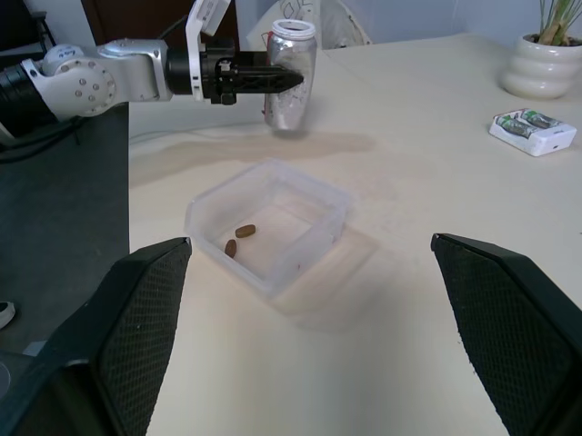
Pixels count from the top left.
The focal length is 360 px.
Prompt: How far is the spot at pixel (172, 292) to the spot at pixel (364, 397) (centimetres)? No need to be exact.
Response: around 17 centimetres

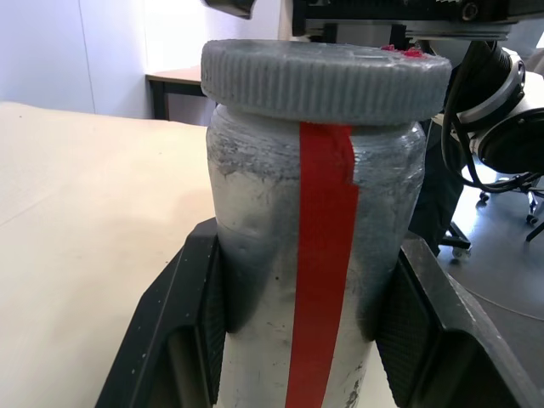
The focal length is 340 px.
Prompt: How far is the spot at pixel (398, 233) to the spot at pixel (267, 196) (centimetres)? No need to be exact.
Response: around 3 centimetres

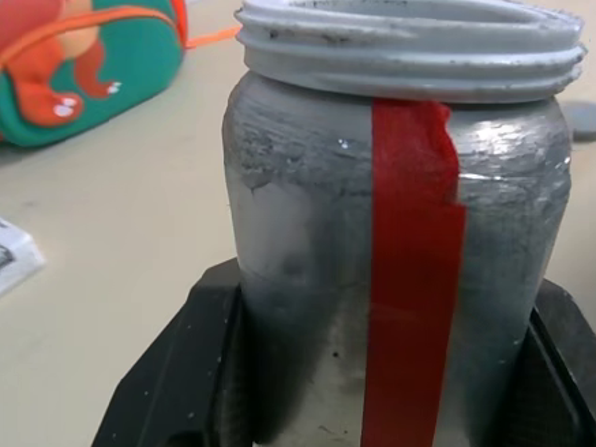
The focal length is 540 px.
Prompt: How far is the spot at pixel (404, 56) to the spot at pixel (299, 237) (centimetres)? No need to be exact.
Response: around 2 centimetres

